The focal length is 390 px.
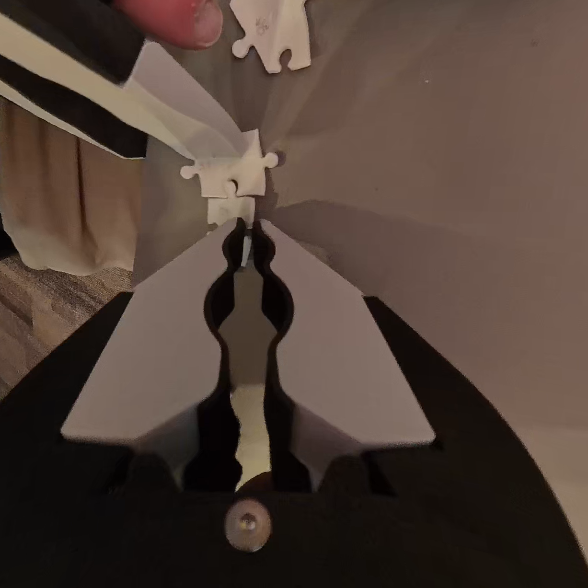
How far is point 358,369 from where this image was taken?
0.263ft

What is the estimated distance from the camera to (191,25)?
0.329 feet

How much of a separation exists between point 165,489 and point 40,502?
1.8 cm

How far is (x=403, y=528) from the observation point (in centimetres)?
5.5

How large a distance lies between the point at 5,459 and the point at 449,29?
0.460 ft

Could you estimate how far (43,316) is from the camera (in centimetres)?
161.0

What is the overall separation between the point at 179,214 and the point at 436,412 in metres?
0.135

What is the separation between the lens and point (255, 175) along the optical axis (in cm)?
14.5

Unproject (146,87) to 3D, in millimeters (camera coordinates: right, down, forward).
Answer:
(-39, -54, 93)

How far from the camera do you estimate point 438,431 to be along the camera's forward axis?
2.82 inches

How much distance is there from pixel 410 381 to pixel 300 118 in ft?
0.315

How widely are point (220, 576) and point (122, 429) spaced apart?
2.8 cm

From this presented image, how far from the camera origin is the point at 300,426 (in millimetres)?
72

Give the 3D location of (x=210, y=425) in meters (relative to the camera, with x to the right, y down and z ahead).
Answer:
(-0.016, 0.024, 0.073)

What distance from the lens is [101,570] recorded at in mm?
46

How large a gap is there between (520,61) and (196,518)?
12.5 centimetres

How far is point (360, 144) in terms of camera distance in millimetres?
127

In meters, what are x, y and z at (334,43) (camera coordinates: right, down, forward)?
(0.012, -0.080, 0.118)
